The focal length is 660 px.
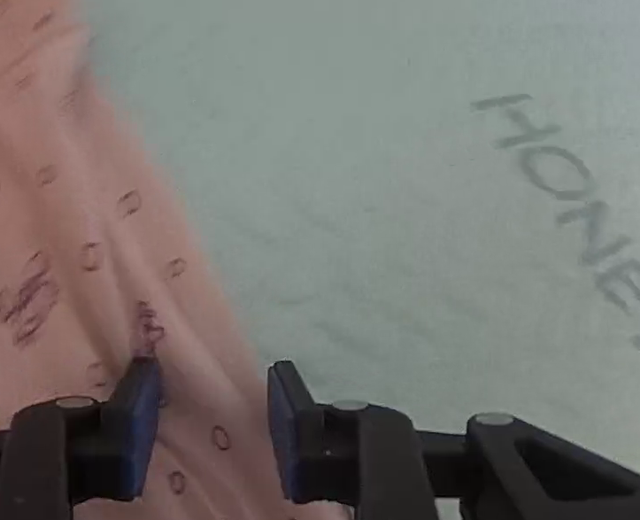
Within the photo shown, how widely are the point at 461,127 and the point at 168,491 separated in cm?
17.3

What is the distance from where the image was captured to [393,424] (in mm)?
97

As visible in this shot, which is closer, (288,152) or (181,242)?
(181,242)

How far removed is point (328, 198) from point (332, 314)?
3.9 centimetres

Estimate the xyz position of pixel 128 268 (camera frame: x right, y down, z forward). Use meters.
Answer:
(-0.048, 0.002, 0.162)

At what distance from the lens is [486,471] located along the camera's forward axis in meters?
0.083

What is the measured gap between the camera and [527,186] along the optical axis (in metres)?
0.249

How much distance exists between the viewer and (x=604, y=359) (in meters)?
0.226

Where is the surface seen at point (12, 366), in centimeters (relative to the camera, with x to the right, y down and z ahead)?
(-7.1, 2.6, 14.2)

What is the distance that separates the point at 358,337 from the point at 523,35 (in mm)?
190

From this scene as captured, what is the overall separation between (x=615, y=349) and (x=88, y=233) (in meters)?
0.190

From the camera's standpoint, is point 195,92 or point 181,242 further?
point 195,92

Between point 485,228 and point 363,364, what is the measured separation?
7.5 cm

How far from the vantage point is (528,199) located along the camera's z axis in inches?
9.67

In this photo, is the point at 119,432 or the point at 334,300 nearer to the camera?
the point at 119,432

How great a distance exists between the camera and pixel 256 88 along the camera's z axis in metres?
0.216

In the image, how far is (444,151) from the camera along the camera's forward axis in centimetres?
23.9

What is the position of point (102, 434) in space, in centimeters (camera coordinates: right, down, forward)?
(-3.2, 2.7, 9.4)

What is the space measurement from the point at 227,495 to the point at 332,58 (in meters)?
0.160

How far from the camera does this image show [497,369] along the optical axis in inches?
8.06

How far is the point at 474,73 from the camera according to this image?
10.51 inches

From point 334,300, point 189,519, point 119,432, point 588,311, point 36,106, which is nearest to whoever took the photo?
point 119,432

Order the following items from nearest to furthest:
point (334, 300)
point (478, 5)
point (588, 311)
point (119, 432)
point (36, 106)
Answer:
point (119, 432) → point (36, 106) → point (334, 300) → point (588, 311) → point (478, 5)
